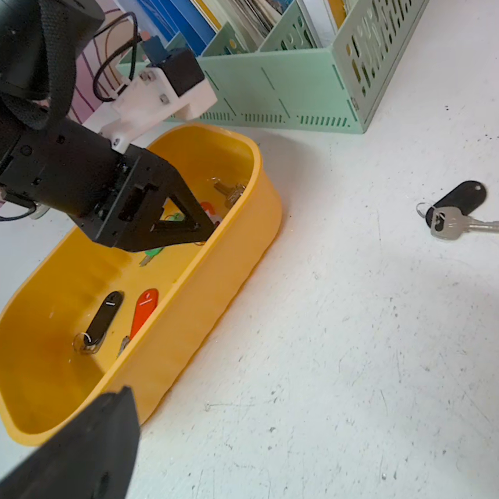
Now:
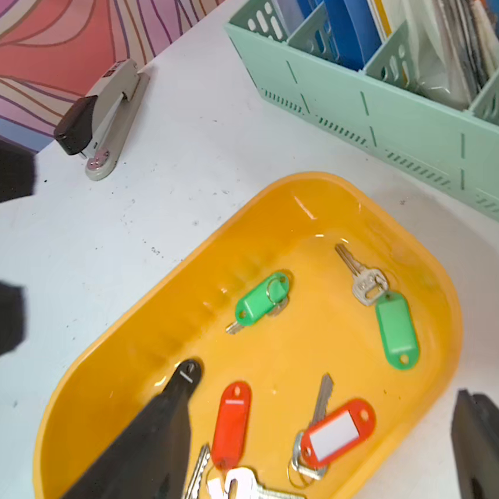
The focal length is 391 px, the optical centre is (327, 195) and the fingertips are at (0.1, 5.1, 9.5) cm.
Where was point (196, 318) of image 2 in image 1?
[115, 261]
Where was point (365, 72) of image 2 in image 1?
[202, 55]
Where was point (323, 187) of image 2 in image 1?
[187, 133]
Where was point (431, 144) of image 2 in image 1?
[255, 89]
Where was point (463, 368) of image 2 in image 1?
[298, 218]
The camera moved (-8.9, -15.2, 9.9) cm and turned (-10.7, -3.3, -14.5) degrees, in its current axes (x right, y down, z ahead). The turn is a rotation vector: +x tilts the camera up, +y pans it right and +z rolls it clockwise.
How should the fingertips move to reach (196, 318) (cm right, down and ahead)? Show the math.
In image 1: (115, 261)
Lens distortion: small
Without the rotation = (115, 261) rotated by (10.7, 3.3, 14.5) degrees = (143, 137)
Disparity in y = 137 - 318 = -181 px
Pixels from centre = 137 - 195 = -58 px
Depth = (focal length * move down - pixels from centre * move ahead) / disparity = (391 * (-15.2) - (-58) * 9.9) / (-181) = (-5943.2 - (-574.2)) / (-181) = -5369 / (-181) = 29.7 cm
Right of the camera: about -9.9 cm
Down from the camera: about 8.7 cm
Offset = (right, down, depth) - fingertips = (-9.9, 8.7, 29.7) - (0.1, 5.1, 9.5) = (-10.0, 3.6, 20.2) cm
Between the fingers? no
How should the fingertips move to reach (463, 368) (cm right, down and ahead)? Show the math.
In image 1: (298, 218)
Lens distortion: small
Without the rotation = (298, 218) rotated by (10.7, 3.3, 14.5) degrees = (325, 140)
Disparity in y = 140 - 368 = -228 px
Pixels from centre = 140 - 195 = -55 px
Depth = (focal length * move down - pixels from centre * move ahead) / disparity = (391 * (-15.2) - (-55) * 9.9) / (-228) = (-5943.2 - (-544.5)) / (-228) = -5398.7 / (-228) = 23.7 cm
Right of the camera: about 8.3 cm
Down from the camera: about 9.8 cm
Offset = (right, down, depth) - fingertips = (8.3, 9.8, 23.7) - (0.1, 5.1, 9.5) = (8.2, 4.7, 14.2) cm
Between the fingers? no
